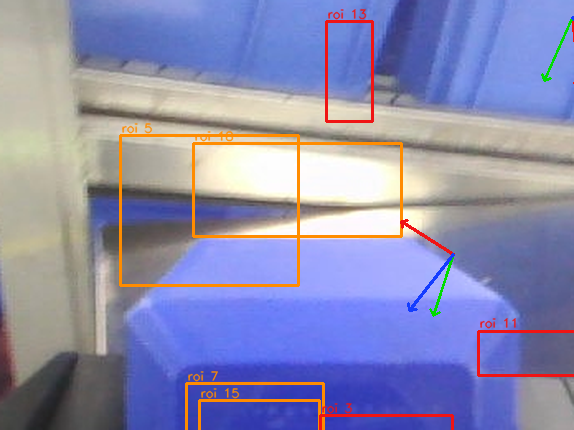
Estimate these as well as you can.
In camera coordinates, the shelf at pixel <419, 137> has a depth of 0.650 meters.
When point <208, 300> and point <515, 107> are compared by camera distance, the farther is point <515, 107>.
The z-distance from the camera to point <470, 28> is 0.649 meters.
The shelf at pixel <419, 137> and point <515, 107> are 0.102 meters apart.
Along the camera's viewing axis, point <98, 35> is 0.614 meters out.
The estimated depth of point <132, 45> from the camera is 0.626 meters.
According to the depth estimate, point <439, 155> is 0.650 meters from the camera.
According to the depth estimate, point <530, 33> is 0.662 meters from the camera.
